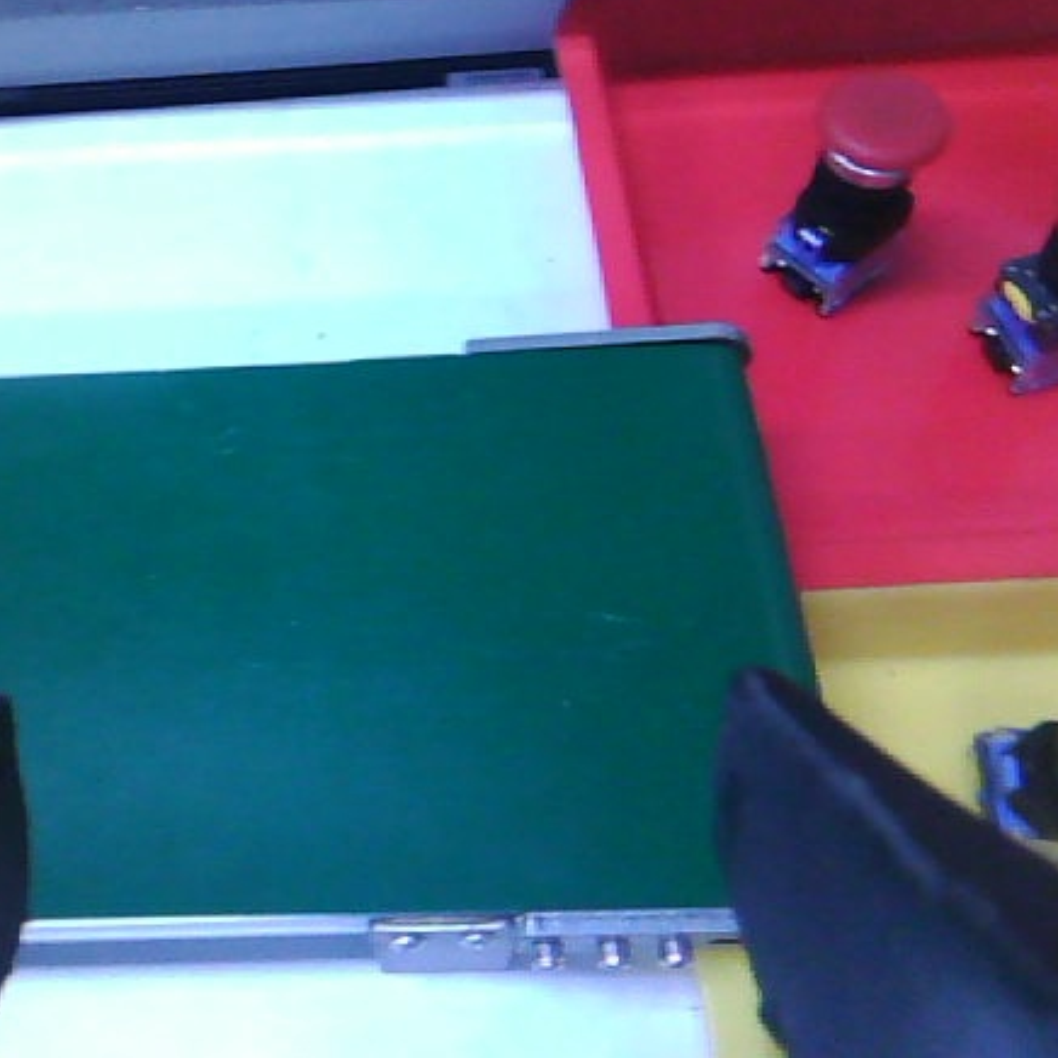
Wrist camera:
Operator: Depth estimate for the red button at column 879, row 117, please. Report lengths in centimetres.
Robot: I'd estimate 35.3 centimetres.
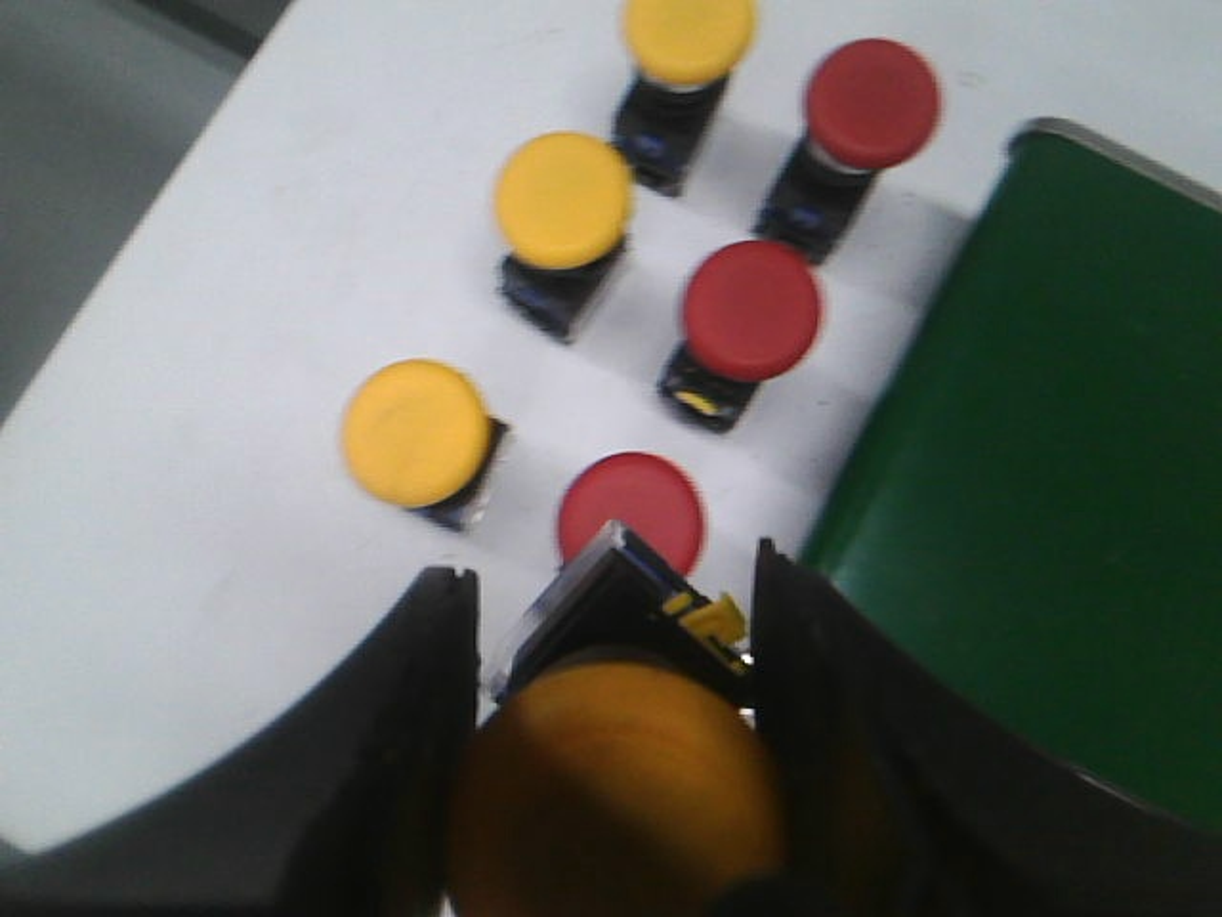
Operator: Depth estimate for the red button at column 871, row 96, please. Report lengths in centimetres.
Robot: I'd estimate 26.0 centimetres.
